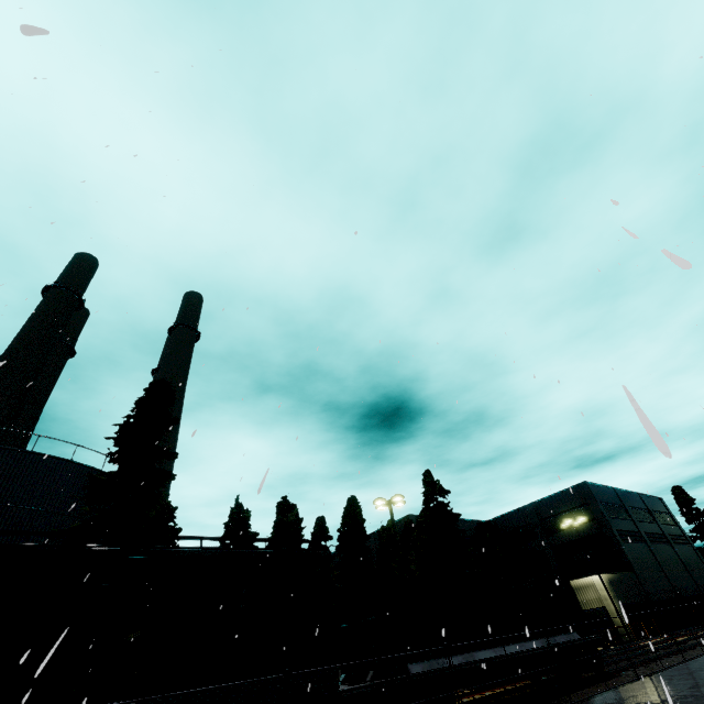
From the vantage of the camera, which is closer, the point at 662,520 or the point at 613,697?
the point at 613,697

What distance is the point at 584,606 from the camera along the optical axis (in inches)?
1366

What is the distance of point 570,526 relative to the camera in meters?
44.7

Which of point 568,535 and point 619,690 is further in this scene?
point 568,535

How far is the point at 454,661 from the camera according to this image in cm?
1204

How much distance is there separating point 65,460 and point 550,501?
5316 cm

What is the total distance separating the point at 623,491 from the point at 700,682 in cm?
4728

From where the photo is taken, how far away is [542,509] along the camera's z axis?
47969mm

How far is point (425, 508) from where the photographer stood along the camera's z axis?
3195 cm

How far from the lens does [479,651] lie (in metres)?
12.8

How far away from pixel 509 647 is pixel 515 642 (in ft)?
2.01

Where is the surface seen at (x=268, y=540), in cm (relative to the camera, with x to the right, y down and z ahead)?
(-266, 604, 1127)

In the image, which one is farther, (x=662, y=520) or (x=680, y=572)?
(x=662, y=520)

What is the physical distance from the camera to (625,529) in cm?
4331

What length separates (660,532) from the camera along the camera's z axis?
48656mm

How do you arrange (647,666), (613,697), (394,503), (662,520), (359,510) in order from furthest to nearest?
(662,520) > (359,510) > (394,503) > (647,666) > (613,697)

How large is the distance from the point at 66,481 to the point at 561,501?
5279 cm

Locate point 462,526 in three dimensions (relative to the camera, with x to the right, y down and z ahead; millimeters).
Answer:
(15909, 25091, 50656)

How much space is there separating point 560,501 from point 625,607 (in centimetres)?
1365

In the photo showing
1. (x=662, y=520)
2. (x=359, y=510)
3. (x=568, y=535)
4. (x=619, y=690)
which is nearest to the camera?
(x=619, y=690)

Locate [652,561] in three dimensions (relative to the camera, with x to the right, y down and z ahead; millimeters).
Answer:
(36191, 25208, 42344)

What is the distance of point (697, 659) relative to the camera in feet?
55.0

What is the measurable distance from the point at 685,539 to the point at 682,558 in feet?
24.6
